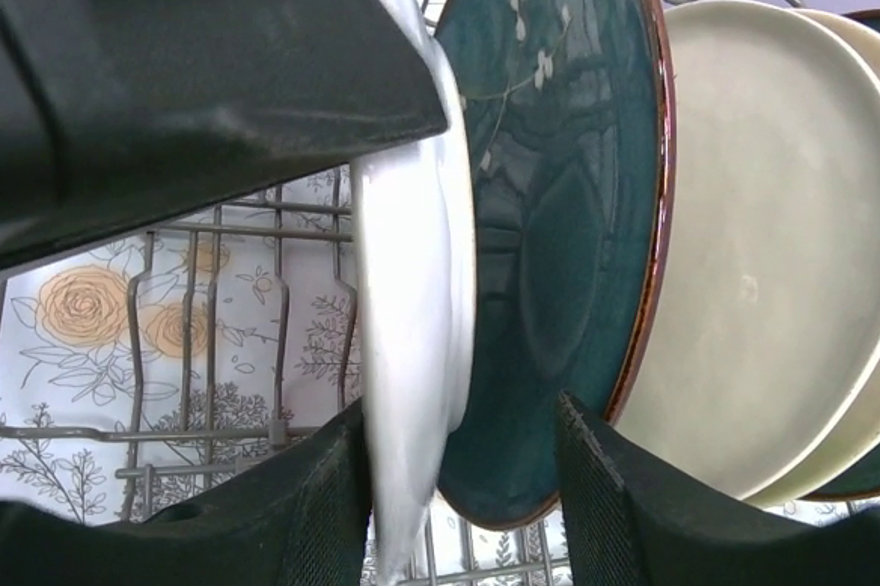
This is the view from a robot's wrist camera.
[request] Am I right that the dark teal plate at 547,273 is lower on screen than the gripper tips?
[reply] No
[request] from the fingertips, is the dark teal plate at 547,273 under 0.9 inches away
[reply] No
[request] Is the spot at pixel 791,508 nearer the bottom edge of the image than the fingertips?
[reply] Yes
